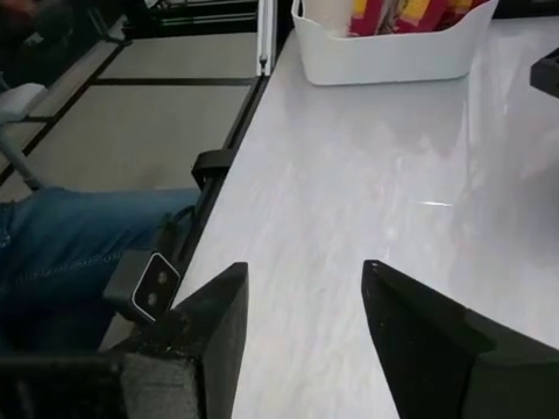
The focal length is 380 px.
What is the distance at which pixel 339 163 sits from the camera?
1.163 feet

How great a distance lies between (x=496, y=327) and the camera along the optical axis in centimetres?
6.7

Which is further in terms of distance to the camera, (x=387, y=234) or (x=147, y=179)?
(x=147, y=179)

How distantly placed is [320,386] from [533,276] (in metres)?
0.164

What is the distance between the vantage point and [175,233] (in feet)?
1.043

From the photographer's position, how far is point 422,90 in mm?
400

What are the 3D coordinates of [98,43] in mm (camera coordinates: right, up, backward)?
(-1297, 1187, -2638)

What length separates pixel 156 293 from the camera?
10.80 inches

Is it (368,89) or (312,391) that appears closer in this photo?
(312,391)

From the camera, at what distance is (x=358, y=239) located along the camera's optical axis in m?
0.301

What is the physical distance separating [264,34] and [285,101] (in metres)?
0.112

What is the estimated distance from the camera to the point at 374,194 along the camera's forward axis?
326 millimetres

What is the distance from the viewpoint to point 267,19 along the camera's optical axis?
0.469 metres

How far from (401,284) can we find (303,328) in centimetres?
18.9

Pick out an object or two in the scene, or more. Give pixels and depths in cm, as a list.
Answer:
- white tray (395, 52): 38.1 cm

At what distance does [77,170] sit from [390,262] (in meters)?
1.817

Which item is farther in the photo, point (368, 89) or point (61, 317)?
point (61, 317)

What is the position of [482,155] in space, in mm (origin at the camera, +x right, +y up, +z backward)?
(178, 47, -333)
